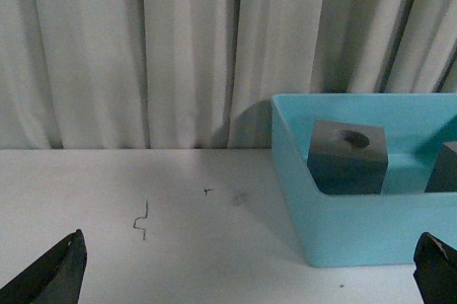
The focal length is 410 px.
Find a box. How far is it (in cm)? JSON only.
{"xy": [341, 236], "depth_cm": 40.0}
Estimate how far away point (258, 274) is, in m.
0.424
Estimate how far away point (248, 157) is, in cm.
61.6
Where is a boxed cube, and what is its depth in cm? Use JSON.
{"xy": [349, 153], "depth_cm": 46.9}
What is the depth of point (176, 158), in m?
0.610
